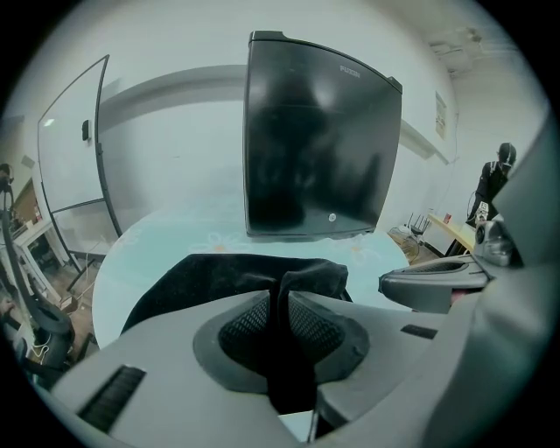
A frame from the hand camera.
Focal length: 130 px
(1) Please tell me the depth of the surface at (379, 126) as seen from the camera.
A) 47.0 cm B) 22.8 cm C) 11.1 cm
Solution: B
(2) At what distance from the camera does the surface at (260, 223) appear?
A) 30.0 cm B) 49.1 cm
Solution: A
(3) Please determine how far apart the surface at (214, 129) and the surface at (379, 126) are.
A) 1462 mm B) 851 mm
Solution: B
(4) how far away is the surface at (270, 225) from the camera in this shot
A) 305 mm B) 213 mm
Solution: A
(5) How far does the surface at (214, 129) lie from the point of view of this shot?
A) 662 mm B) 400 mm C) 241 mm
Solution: A
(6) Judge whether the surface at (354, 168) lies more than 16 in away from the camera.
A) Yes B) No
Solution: B
